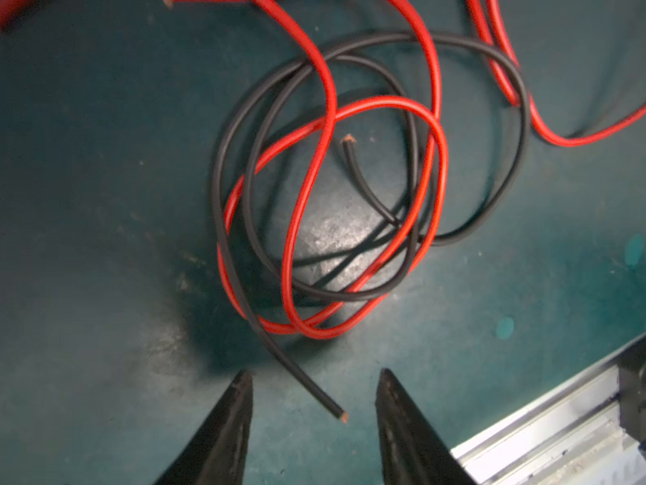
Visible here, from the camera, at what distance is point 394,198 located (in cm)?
11.0

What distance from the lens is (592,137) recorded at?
124mm

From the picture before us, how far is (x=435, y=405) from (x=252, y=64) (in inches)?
6.51

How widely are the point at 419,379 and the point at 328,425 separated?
0.048 meters

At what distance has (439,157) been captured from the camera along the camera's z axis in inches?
4.18

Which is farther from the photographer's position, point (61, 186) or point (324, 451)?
point (324, 451)

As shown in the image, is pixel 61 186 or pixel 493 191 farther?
pixel 493 191

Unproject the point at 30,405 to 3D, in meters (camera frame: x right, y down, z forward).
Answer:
(-0.102, 0.053, 0.092)

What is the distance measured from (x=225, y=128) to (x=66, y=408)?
10.9 centimetres

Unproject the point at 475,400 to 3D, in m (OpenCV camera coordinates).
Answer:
(0.081, 0.079, 0.151)

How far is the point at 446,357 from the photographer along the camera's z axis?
13.8 centimetres

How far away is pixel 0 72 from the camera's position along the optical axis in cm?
6.9

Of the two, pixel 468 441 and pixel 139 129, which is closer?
pixel 139 129

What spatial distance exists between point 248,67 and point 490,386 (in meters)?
0.181

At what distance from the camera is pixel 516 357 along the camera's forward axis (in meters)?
0.152

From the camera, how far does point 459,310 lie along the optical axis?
133mm

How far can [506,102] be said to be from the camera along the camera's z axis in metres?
0.113
